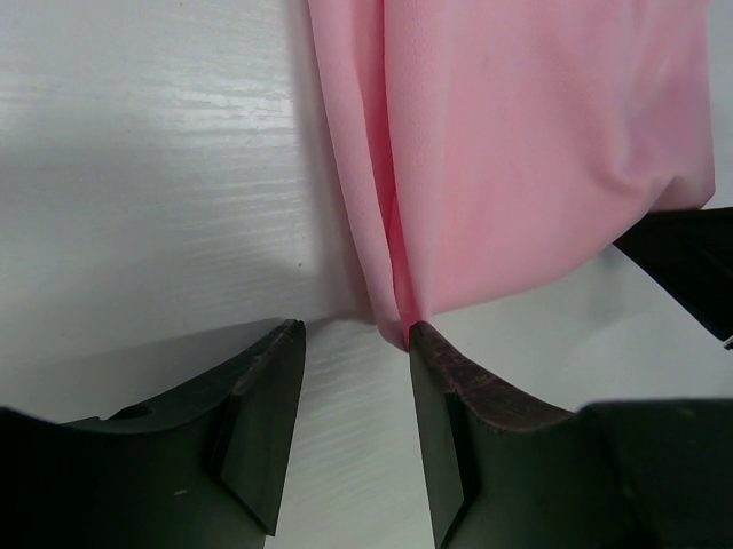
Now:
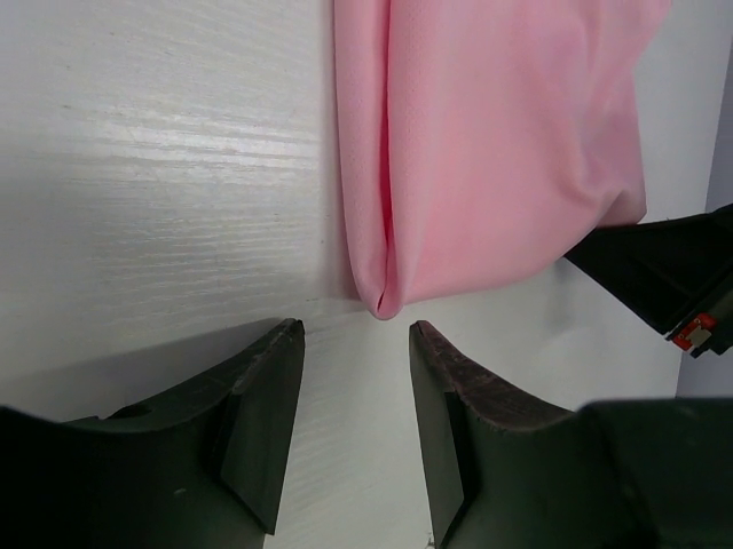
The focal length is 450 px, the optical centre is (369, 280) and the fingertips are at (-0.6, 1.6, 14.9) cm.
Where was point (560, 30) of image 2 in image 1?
out of view
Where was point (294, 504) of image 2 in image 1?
[309, 509]
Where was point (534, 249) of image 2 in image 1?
[565, 249]
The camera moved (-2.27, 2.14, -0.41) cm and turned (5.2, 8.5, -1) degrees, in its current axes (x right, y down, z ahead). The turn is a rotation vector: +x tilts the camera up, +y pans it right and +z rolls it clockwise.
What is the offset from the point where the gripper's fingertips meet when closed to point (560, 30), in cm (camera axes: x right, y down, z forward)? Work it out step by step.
Match in image 1: out of view, so can't triangulate
Depth by eye: about 21.5 cm
Right of the camera: about 9.3 cm
Down from the camera: about -12.2 cm
From the fingertips = (right, down, depth) - fingertips = (9.3, -12.2, 21.5) - (-0.6, 1.6, 14.9) = (9.9, -13.8, 6.6) cm
Between the fingers? no
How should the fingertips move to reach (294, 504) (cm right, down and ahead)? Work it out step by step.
Match in image 1: (309, 509)
Lens distortion: small
With the camera's turn undone = (309, 509) rotated by (-5.2, -8.5, 1) degrees = (229, 570)
Disparity in y = 570 - 504 = 66 px
Pixels from centre = 570 - 280 = 290 px
Depth = (focal length * move down - pixels from centre * move ahead) / disparity = (450 * 2.14 - 290 * (-0.41)) / 66 = (963 - (-118.9)) / 66 = 1081.9 / 66 = 16.4 cm
Right of the camera: about -2.8 cm
Down from the camera: about 8.3 cm
From the fingertips = (right, down, depth) - fingertips = (-2.8, 8.3, 16.4) - (-0.6, 1.6, 14.9) = (-2.2, 6.7, 1.5) cm
Between the fingers? no
